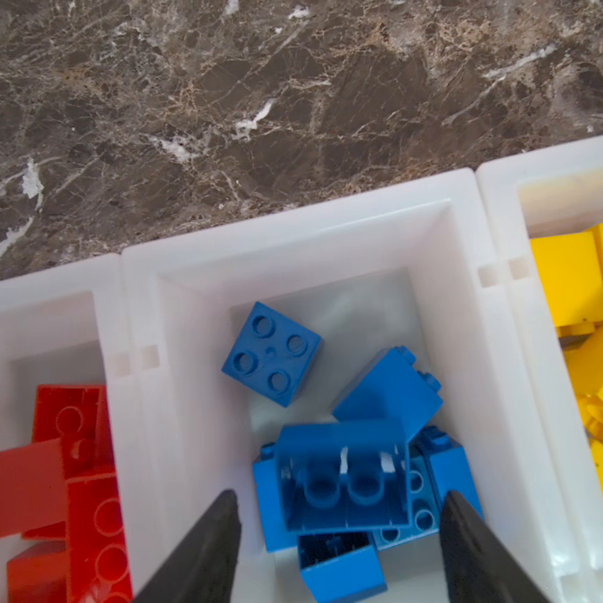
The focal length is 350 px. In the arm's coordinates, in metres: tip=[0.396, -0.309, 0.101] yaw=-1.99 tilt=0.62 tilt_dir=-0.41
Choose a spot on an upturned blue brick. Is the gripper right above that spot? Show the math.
Upturned blue brick: at (343, 474)
Going straight down, the gripper lands at: (335, 476)
Gap right in the picture ≈ 0.003 m
Gap up in the picture ≈ 0.000 m
Picture right, in the arm's axes = (cos(yaw), sin(yaw)) = (cos(-1.99), sin(-1.99)) = (-0.407, -0.913)
Picture up, in the arm's axes = (-sin(yaw), cos(yaw)) = (0.913, -0.407)
Move = gap right * picture right + gap up * picture up = 0.003 * (-0.407, -0.913) + 0.000 * (0.913, -0.407) = (-0.001, -0.003) m
New position = tip + move = (0.396, -0.309) + (-0.001, -0.003) = (0.395, -0.312) m
Distance to move = sqrt((-0.001)^2 + (-0.003)^2) = 0.003 m
Lined up (within 0.02 m)? 0.003 < 0.02, so yes
